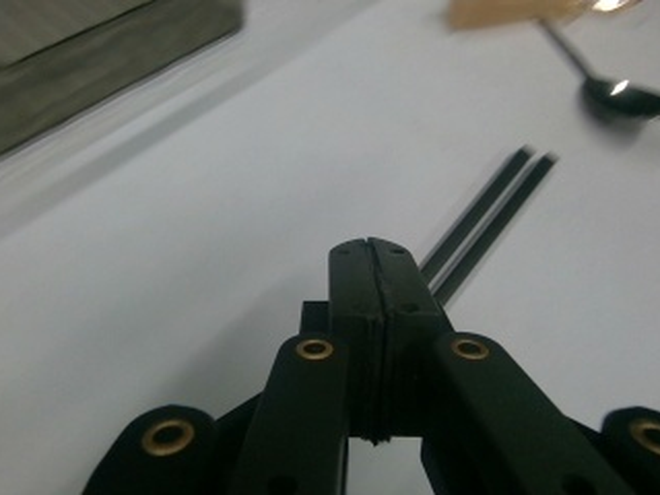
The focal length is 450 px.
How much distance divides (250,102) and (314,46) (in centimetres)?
5.0

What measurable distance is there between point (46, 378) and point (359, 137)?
145mm

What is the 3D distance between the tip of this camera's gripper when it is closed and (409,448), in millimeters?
59

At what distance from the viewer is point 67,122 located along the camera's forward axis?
0.178 m

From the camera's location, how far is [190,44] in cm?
20.1

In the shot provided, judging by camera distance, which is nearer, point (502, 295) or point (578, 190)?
point (502, 295)

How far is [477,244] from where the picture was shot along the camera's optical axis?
17.4cm

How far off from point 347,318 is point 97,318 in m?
0.105

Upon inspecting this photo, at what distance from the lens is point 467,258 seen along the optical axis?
17.1 cm

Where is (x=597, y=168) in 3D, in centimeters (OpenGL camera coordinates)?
(12.1, 3.6, -20.2)

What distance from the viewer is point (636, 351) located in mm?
160

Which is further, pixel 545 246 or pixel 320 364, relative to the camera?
pixel 545 246

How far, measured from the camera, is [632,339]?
0.532ft

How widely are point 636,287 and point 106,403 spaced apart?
0.192 meters

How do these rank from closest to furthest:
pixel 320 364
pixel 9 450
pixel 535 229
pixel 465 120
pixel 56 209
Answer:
pixel 320 364 < pixel 9 450 < pixel 56 209 < pixel 535 229 < pixel 465 120

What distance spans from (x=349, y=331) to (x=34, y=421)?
0.358 feet

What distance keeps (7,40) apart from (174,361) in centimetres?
11.6

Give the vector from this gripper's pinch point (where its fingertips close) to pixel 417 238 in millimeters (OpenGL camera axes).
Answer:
(25, 11, -59)

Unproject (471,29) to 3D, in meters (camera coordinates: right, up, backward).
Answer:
(0.077, 0.118, -0.242)

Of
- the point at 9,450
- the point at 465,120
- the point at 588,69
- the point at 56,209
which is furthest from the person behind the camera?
the point at 588,69

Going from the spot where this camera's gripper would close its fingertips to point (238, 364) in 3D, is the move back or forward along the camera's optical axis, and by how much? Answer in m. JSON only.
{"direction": "forward", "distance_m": 0.028}

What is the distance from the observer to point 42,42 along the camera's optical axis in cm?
15.1

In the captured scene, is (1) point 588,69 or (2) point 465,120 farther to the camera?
(1) point 588,69

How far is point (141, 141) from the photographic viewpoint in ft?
0.590

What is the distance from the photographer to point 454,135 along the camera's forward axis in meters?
0.202

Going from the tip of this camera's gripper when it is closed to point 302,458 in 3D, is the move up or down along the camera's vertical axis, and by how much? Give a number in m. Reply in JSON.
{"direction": "down", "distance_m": 0.016}

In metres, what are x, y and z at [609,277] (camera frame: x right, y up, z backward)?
(0.109, -0.012, -0.174)
